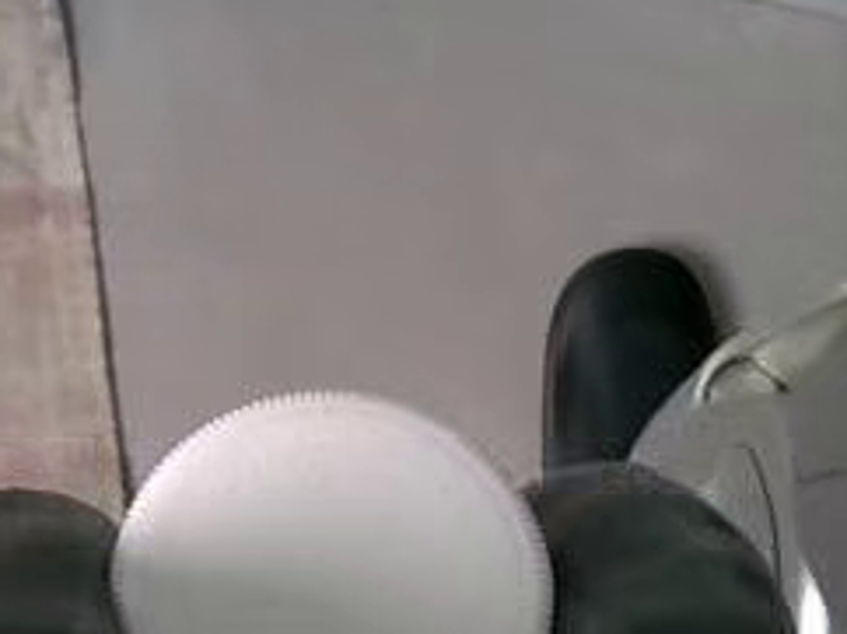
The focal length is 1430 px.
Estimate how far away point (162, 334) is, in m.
0.642
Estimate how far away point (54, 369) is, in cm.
65.0
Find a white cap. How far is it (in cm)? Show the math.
Pixel: (330, 565)
Edge pixels: (120, 623), (547, 623)
Span in pixels = 547 - 120 = 427 px
True span ~ 2.5 cm
Depth = focal length * true span / span in pixels = 1430 * 2.5 / 427 = 8.4 cm
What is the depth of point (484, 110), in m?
0.610
